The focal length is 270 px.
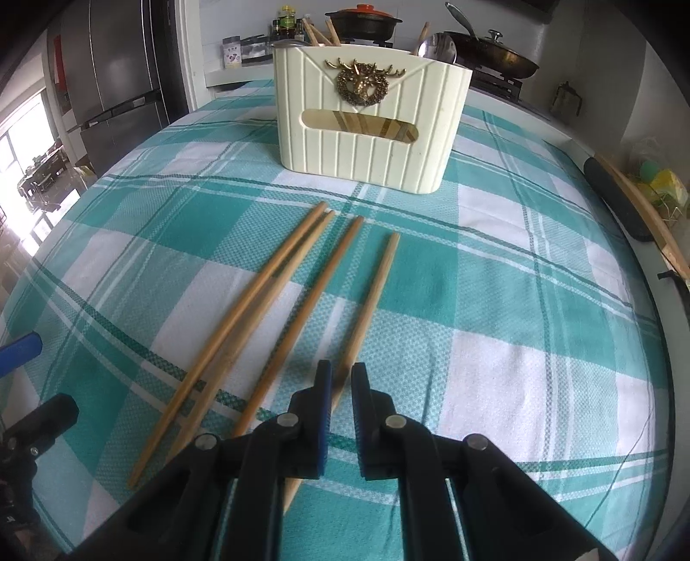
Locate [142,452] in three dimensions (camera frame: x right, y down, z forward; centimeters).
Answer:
(-10.8, 8.5, 9.6)

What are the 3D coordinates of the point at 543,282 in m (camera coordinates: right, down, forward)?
(0.171, -0.014, 0.176)

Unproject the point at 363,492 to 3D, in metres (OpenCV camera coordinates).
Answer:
(0.011, 0.091, 0.100)

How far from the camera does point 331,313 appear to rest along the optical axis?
6.00 inches

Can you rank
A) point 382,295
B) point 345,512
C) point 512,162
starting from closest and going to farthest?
point 345,512, point 382,295, point 512,162

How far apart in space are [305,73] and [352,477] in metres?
0.264

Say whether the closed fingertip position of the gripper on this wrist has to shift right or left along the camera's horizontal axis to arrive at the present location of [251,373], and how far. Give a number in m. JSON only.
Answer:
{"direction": "left", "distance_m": 0.048}

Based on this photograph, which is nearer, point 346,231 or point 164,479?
point 164,479

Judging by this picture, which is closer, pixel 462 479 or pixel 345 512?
pixel 462 479

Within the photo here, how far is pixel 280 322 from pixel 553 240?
0.276 m

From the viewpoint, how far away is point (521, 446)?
0.356ft

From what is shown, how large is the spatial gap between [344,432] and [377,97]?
219 millimetres

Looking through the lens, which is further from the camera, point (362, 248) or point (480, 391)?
point (362, 248)

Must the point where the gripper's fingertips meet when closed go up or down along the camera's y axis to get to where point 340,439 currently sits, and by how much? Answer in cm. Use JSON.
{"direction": "down", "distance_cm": 3.1}

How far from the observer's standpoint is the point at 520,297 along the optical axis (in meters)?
0.166

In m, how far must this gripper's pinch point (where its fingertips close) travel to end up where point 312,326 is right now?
0.033

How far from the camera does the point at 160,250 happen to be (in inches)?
6.94

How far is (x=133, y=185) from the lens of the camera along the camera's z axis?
0.237 metres

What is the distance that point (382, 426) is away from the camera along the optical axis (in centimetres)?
7.8

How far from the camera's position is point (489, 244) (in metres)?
0.194

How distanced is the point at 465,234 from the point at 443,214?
0.028 meters

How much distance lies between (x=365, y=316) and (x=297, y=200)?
12.0cm

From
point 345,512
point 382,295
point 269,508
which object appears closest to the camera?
point 269,508

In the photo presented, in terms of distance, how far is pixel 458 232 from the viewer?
0.646 feet

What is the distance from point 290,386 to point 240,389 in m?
0.026

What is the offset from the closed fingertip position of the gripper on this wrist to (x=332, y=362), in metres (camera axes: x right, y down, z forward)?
(-0.005, -0.003, 0.007)

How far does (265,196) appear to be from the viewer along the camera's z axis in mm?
214
